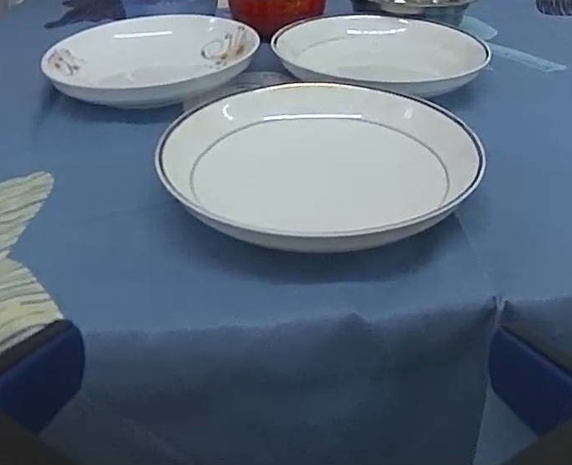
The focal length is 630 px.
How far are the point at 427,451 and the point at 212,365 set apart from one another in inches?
4.86

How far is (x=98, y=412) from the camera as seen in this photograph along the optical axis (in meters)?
0.270

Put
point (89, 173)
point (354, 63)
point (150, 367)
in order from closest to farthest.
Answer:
point (150, 367)
point (89, 173)
point (354, 63)

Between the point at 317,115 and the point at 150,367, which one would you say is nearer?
the point at 150,367

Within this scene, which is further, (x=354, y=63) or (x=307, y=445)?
(x=354, y=63)

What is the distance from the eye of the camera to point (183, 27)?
0.551 metres

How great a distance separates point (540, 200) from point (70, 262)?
262 mm

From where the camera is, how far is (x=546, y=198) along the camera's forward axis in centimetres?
34.4

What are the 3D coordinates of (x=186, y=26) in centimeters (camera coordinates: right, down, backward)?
(-9.2, -18.8, -55.1)

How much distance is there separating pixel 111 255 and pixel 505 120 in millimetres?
295

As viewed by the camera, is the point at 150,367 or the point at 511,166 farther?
the point at 511,166

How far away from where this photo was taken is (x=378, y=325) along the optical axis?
0.878ft

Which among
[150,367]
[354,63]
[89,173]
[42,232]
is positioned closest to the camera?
[150,367]

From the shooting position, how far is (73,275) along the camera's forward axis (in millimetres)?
293

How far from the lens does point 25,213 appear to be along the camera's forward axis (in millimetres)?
340

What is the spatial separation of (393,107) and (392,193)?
80 millimetres

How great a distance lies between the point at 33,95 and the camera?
0.489 m

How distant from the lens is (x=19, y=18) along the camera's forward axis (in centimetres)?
72.6

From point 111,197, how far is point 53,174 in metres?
0.055

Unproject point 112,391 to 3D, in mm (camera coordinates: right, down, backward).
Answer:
(-77, 72, -267)

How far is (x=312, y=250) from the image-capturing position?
28.7cm

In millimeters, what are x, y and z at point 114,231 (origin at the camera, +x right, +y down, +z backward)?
(-91, 0, -325)

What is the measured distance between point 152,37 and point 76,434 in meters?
0.388
